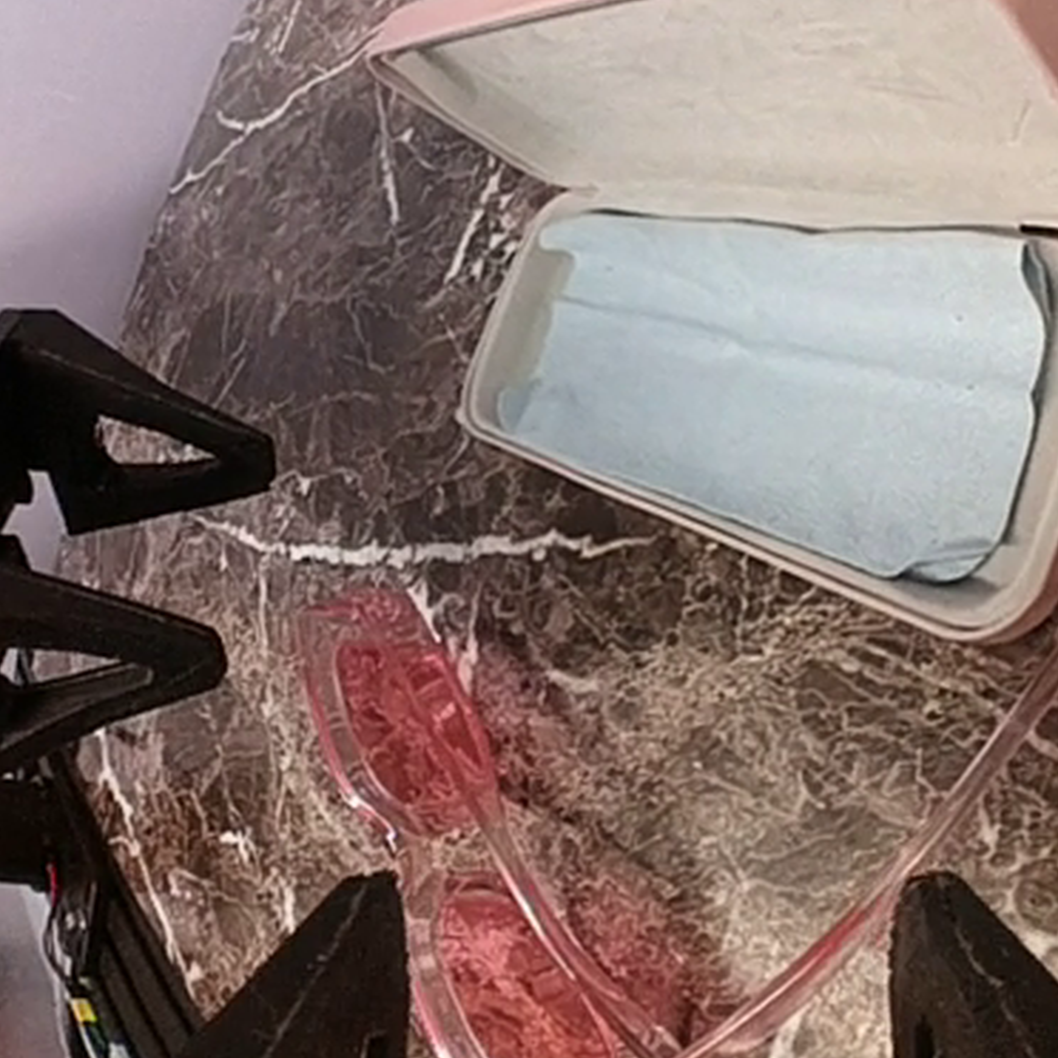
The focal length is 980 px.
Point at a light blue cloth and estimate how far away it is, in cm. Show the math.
Location: (820, 388)
Opposite edges: (751, 524), (792, 231)
Apparent span = sqrt((792 - 751)^2 + (524 - 231)^2) = 296 px
Actual span: about 5.7 cm
Depth = focal length * actual span / apparent span = 980 * 5.7 / 296 = 18.9 cm
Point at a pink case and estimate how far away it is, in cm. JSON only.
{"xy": [846, 58], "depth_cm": 15.4}
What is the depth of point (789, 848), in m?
0.172
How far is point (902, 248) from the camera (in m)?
0.165
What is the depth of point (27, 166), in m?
0.570
